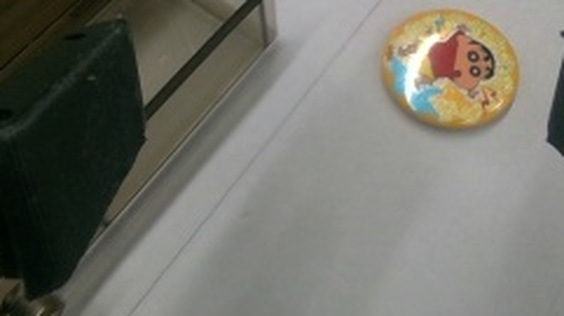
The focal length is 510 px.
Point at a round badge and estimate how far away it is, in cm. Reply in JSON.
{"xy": [450, 57], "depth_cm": 16.4}
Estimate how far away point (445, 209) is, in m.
0.15
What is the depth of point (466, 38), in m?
0.17
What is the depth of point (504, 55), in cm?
16.5
